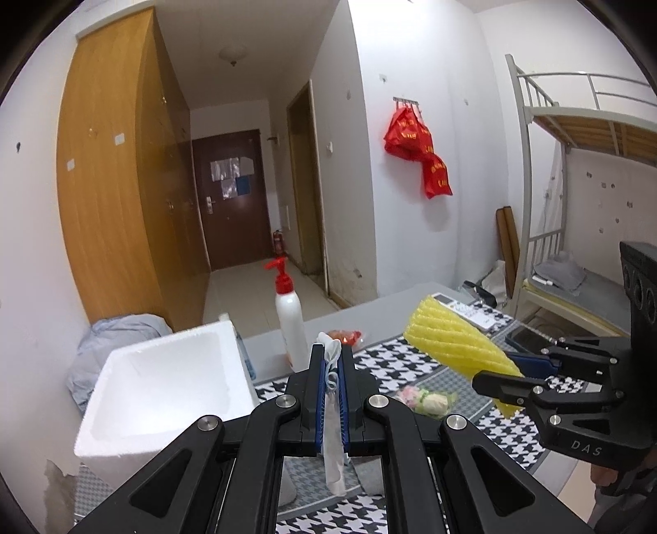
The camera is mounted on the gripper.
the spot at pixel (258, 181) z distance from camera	343.7 cm
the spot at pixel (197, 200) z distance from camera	317.4 cm
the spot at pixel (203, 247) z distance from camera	324.8 cm
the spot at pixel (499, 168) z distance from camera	172.5 cm
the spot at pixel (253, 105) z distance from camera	297.5 cm
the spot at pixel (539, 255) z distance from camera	132.9 cm
